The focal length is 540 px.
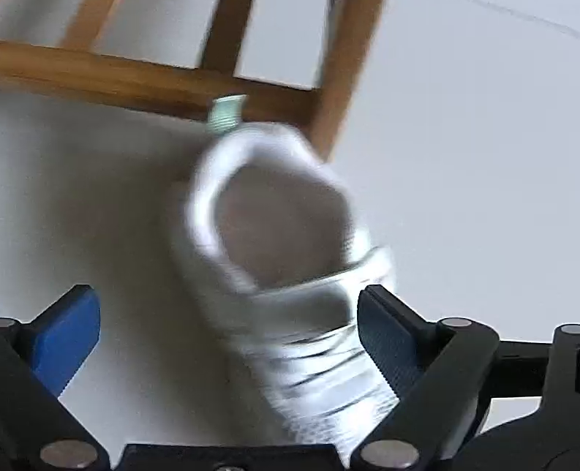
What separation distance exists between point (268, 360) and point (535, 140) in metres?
0.217

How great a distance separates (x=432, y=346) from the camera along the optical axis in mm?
102

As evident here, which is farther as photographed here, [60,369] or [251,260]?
[251,260]

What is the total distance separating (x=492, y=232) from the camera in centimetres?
27.5

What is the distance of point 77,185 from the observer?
0.850 feet

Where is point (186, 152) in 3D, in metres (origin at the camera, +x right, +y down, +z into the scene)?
(-0.052, -0.042, 0.273)

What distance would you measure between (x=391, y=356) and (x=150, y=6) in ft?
0.924

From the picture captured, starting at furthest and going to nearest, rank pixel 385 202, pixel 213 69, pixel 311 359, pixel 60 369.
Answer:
1. pixel 385 202
2. pixel 213 69
3. pixel 311 359
4. pixel 60 369

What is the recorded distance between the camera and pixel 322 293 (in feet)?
0.588

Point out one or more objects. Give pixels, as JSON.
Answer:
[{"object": "lone white mesh sneaker", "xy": [288, 260]}]

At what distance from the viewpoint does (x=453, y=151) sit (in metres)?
0.292

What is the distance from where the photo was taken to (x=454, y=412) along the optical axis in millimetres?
71

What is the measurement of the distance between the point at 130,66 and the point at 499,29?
0.253m

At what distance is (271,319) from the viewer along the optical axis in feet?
0.590

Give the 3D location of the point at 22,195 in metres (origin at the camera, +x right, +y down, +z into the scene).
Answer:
(-0.135, -0.018, 0.253)

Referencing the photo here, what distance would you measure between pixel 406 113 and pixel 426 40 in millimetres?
64

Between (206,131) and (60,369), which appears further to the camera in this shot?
(206,131)

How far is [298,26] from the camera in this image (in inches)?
12.47
